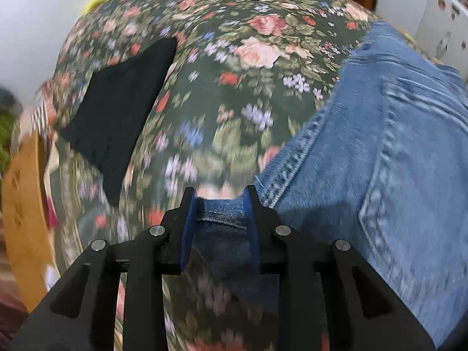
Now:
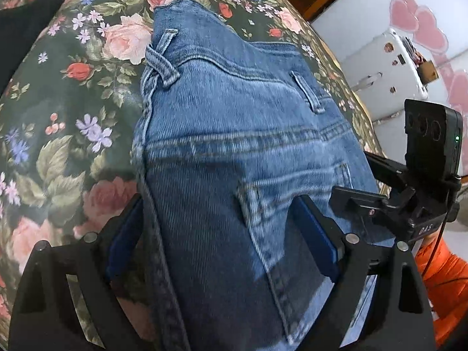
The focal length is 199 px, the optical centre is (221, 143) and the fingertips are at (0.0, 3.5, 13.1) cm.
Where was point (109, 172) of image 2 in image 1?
[276, 143]
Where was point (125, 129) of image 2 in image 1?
[280, 111]
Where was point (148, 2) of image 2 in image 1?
[254, 28]
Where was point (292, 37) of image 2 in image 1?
[365, 25]
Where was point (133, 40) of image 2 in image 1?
[259, 53]
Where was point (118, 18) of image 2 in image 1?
[239, 41]
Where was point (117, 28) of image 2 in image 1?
[243, 47]
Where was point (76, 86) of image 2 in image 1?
[231, 89]
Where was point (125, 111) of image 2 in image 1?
[276, 99]
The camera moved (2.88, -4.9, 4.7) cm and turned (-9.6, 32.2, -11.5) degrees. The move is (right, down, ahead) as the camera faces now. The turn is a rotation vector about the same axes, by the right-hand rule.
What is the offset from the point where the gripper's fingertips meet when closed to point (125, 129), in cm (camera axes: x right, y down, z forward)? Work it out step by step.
Same point in image 1: (280, 111)
Lens distortion: small
Without the rotation = (280, 111) rotated by (9.6, -32.2, 11.5) degrees = (175, 77)
Disparity in y = 77 - 129 = -52 px
Pixels from centre = 77 - 143 = -66 px
Depth = (focal length * move down - pixels from centre * move ahead) / disparity = (199 * (-4.9) - (-66) * 4.7) / (-52) = (-975.1 - (-310.2)) / (-52) = -664.9 / (-52) = 12.8 cm
Right of the camera: about -6.7 cm
Down from the camera: about -1.0 cm
Offset = (right, down, depth) - fingertips = (-6.7, -1.0, 12.8) - (0.0, 3.5, 13.1) = (-6.7, -4.5, -0.3) cm
Between the fingers? no
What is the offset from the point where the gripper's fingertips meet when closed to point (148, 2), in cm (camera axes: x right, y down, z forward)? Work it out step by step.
Same point in image 1: (254, 28)
Lens distortion: too large to triangulate
Depth: about 15.5 cm
Right of the camera: about -7.4 cm
Down from the camera: about -14.3 cm
Offset = (right, down, depth) - fingertips = (-7.4, -14.3, 15.5) - (0.0, 3.5, 13.1) = (-7.4, -17.8, 2.4) cm
Between the fingers? no
